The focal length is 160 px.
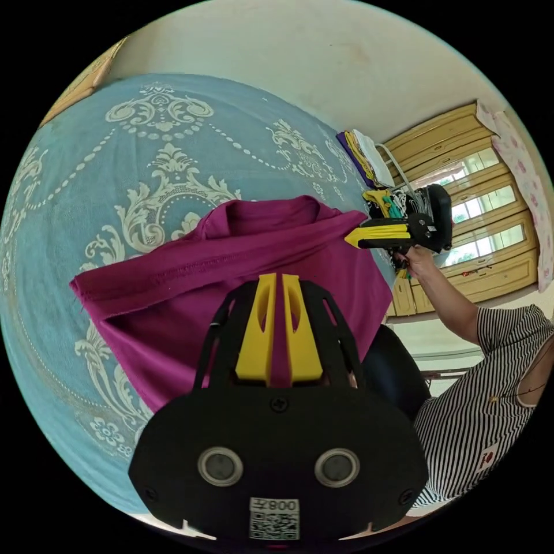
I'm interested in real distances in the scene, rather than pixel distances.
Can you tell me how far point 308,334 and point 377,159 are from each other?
1.333 metres

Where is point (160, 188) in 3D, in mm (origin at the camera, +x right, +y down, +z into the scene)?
(-164, -128, 166)

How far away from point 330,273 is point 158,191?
0.328 metres

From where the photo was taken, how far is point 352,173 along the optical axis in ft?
2.217

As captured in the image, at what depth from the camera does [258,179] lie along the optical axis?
27.9cm

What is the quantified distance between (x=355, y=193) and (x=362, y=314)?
1.793 ft

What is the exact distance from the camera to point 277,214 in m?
0.259

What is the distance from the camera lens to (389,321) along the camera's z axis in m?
1.821

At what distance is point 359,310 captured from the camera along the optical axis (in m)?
0.346

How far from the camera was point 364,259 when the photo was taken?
41.6cm

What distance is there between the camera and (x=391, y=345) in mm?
408

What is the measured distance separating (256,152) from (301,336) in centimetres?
39.1

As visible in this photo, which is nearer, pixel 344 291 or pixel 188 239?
pixel 188 239

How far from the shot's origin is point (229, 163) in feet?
0.807

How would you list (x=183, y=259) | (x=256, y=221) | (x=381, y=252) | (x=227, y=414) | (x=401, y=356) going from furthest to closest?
(x=381, y=252) → (x=401, y=356) → (x=256, y=221) → (x=183, y=259) → (x=227, y=414)

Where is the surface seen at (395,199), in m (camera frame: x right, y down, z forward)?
(0.512, -0.358, 0.548)

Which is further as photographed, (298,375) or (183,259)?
(183,259)

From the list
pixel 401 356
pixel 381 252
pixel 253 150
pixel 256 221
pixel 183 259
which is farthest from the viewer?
pixel 381 252

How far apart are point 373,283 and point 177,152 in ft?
1.766

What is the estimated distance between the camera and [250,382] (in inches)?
2.40

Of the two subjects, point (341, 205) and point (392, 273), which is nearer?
point (341, 205)

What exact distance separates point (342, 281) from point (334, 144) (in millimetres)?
863

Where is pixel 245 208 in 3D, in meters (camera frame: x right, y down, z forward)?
(-0.047, -0.105, 0.216)
